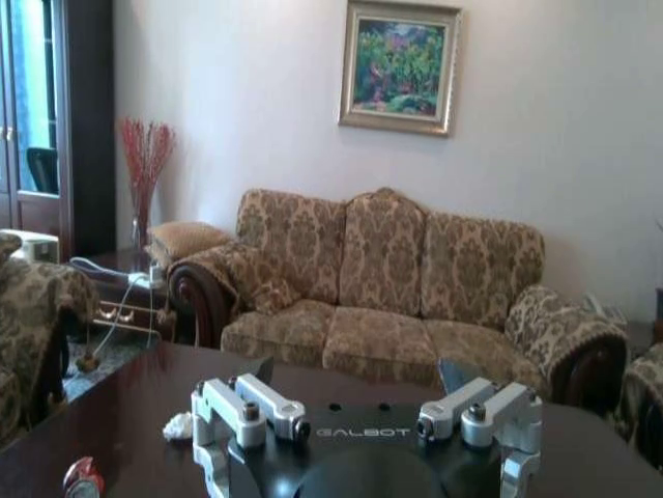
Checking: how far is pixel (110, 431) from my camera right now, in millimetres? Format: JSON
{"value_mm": 884}
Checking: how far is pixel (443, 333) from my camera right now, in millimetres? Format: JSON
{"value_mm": 1976}
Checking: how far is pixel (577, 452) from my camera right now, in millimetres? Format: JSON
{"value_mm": 1024}
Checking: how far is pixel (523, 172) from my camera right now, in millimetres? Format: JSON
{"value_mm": 2429}
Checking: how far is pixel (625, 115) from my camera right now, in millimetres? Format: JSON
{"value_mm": 2319}
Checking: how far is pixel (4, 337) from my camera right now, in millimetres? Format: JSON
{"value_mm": 1257}
